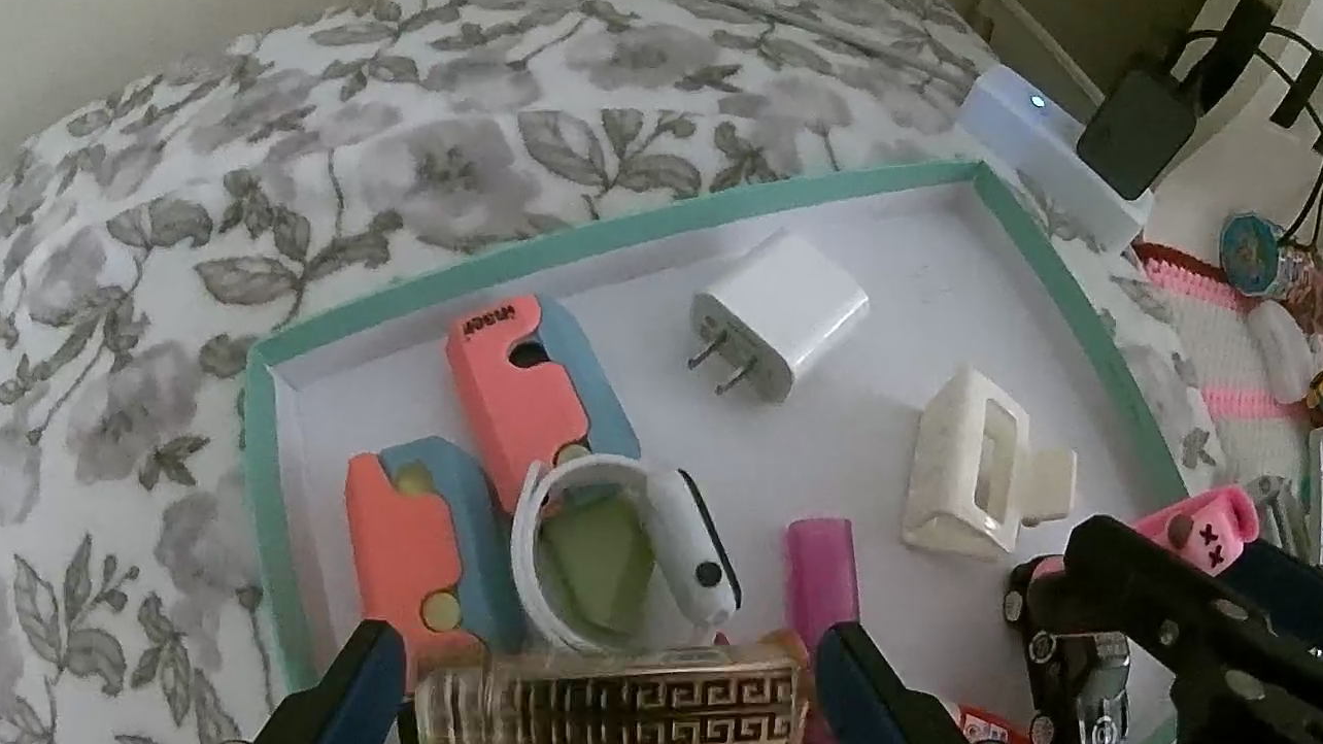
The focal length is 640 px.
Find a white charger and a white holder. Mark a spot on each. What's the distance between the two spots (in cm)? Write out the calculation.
White charger: pixel (780, 328), depth ≈ 17.9 cm
White holder: pixel (971, 477), depth ≈ 15.8 cm
Offset across the image ≈ 6.8 cm
Depth offset = 17.9 - 15.8 = 2.1 cm
Straight-line distance = sqrt(offset across the image^2 + depth offset^2) = sqrt(6.8^2 + 2.1^2) = 7.1 cm
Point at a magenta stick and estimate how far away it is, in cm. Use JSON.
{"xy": [826, 590], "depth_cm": 16.8}
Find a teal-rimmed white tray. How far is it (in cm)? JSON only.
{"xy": [610, 235], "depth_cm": 19.6}
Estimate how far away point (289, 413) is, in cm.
19.1
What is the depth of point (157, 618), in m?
0.17
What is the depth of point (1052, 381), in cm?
20.4
